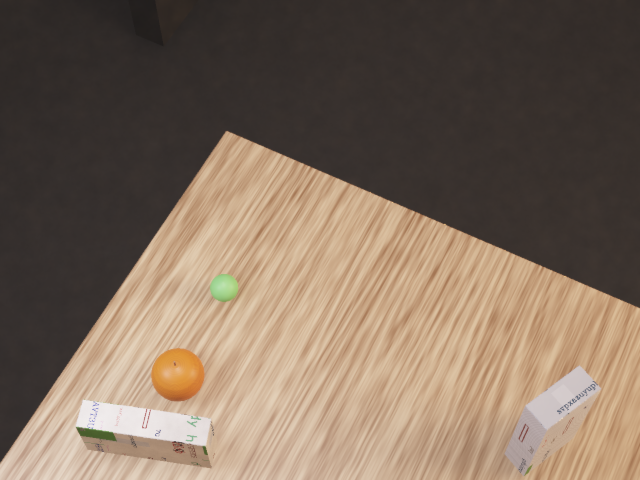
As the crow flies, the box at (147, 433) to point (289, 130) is 151 cm.
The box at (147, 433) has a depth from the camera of 140 cm.
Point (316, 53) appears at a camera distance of 293 cm.
